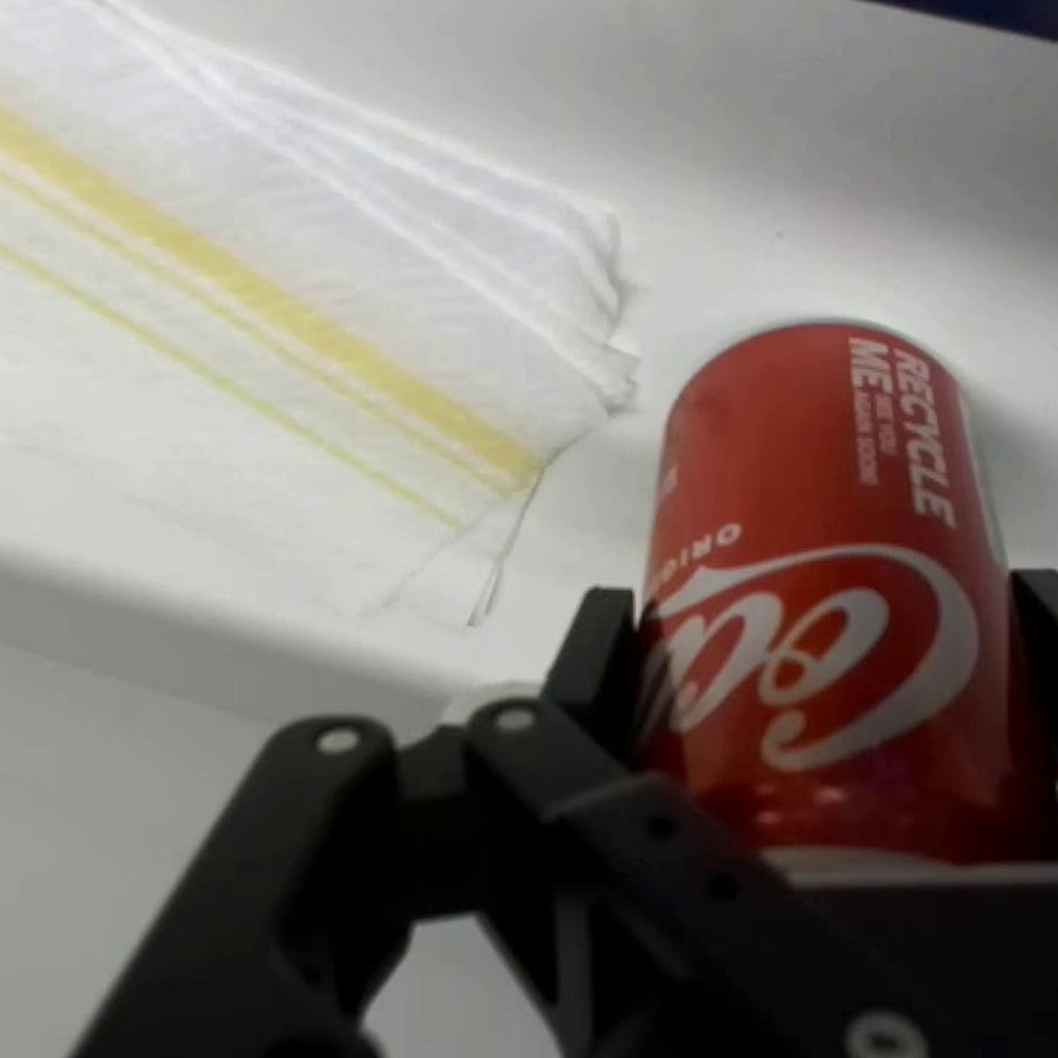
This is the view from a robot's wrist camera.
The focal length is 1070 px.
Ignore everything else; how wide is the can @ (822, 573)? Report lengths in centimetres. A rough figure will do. 5 centimetres, roughly.
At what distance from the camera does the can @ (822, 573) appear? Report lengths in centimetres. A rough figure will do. Around 14 centimetres.
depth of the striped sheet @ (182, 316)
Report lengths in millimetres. 228 millimetres or so.
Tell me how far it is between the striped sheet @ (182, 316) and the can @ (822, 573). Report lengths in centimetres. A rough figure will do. Estimated: 16 centimetres.
